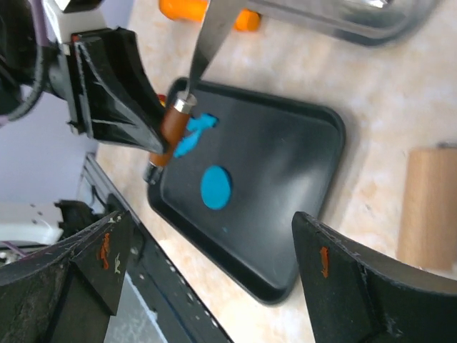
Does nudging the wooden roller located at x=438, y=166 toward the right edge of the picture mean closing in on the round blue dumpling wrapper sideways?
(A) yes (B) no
(B) no
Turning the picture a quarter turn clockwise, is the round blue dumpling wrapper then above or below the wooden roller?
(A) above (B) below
(A) above
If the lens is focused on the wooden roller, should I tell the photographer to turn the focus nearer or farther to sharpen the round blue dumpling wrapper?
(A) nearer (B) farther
(B) farther
